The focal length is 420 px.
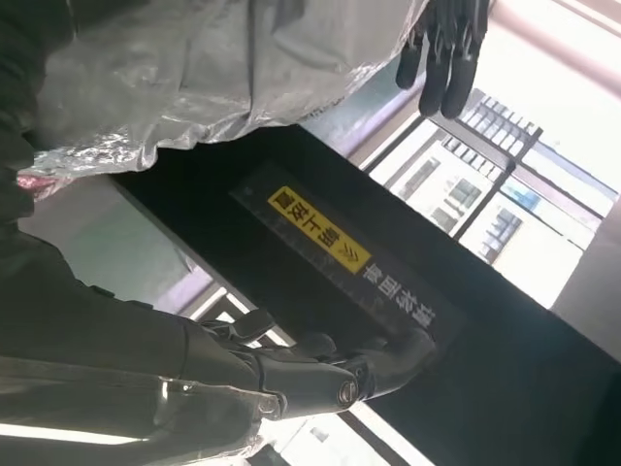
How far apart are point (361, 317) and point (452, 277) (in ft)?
0.26

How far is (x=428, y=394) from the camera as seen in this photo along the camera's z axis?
0.899ft

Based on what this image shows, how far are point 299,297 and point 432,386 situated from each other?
109mm

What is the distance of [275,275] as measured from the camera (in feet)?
1.01

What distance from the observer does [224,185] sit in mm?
341

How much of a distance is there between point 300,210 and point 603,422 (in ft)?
0.84

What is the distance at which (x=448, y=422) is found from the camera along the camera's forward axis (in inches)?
10.51

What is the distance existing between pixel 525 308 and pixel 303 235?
175mm

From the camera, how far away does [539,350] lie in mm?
290

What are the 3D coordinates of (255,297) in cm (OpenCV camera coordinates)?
(-3.9, 4.6, 29.9)

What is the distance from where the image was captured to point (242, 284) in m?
0.30

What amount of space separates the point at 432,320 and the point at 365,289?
0.05 meters

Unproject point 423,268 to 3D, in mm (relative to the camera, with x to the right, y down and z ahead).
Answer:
(86, 27, 315)

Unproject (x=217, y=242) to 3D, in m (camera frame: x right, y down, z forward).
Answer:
(-0.070, 0.007, 0.318)

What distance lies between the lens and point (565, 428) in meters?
0.27

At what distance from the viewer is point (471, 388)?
0.28 meters

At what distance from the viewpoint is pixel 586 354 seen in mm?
290
